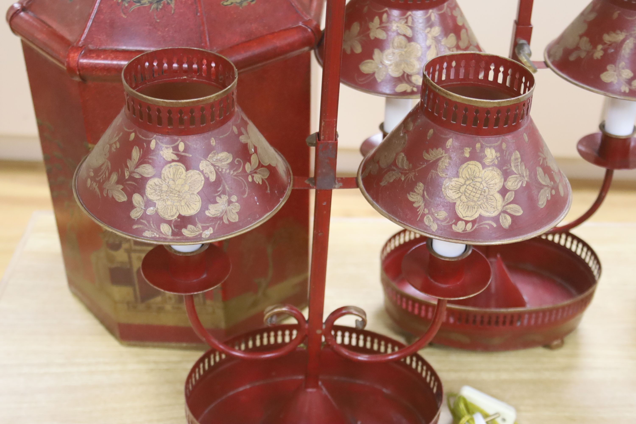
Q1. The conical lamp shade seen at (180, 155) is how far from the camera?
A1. The conical lamp shade seen at (180, 155) sits about 72.1 centimetres away.

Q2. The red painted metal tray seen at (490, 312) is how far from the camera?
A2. The red painted metal tray seen at (490, 312) sits about 98.7 centimetres away.

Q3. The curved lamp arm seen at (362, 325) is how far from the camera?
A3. The curved lamp arm seen at (362, 325) sits about 87.6 centimetres away.

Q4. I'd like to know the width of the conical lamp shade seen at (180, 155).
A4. About 12.4 centimetres across.

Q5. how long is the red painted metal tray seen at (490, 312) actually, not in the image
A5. About 19.1 centimetres.

